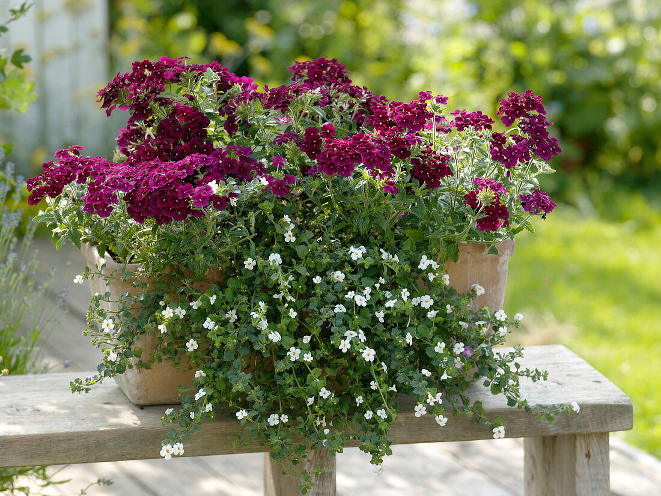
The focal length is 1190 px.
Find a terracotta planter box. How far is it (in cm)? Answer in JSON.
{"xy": [136, 378], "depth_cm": 133.4}
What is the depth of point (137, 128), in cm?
139.2
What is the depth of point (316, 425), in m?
1.275
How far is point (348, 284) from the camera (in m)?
1.272
